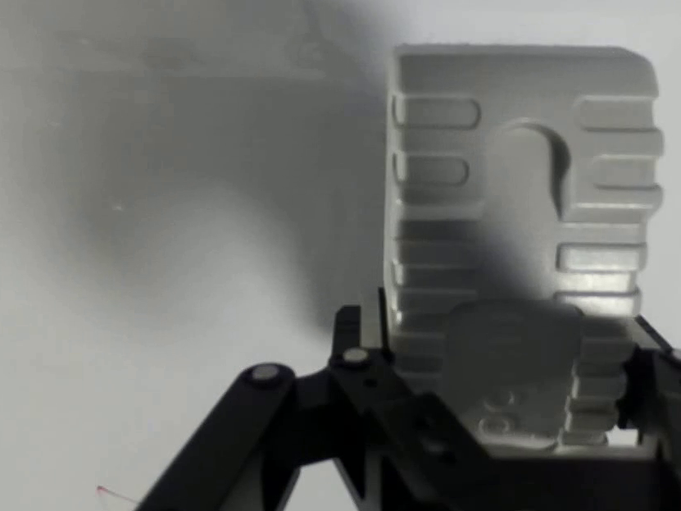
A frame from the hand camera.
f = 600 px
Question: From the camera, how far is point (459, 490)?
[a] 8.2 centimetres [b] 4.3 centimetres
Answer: [a] 8.2 centimetres

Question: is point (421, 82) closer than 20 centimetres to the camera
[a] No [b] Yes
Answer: [b] Yes

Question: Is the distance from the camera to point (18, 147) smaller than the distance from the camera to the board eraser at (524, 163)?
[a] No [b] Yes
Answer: [a] No

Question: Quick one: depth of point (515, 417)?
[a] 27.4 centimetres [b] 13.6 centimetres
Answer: [b] 13.6 centimetres

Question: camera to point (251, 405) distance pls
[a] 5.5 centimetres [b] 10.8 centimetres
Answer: [b] 10.8 centimetres

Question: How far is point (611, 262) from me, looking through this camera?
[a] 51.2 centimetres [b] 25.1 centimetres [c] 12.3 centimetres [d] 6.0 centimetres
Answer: [c] 12.3 centimetres

